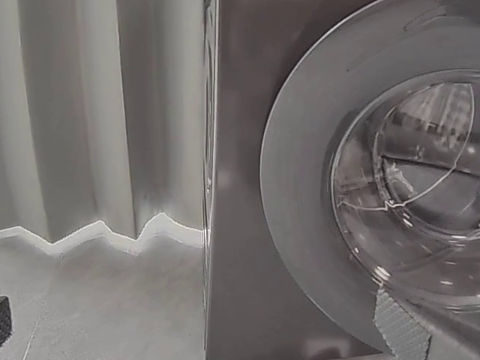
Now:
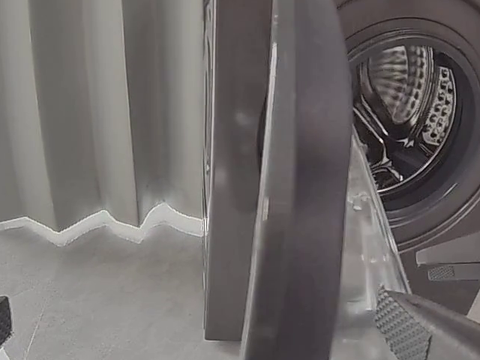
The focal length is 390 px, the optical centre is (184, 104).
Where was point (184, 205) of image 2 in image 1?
[184, 216]
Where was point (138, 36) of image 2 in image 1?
[135, 39]
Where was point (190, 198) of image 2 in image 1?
[189, 208]
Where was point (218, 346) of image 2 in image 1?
out of view
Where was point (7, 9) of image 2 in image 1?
out of view
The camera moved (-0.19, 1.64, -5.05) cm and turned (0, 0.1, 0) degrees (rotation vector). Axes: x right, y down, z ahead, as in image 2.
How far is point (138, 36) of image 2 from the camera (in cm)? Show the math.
Same point in image 1: (135, 39)
Lens distortion: small
Corrected for the turn = (135, 39) rotated by (0, -0.1, 0) degrees = (134, 39)
Disparity in x = 134 - 138 = -4 px, too small to triangulate
Depth: about 91.5 cm
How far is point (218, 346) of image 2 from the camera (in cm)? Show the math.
Same point in image 1: out of view, so can't triangulate
Depth: about 71.0 cm
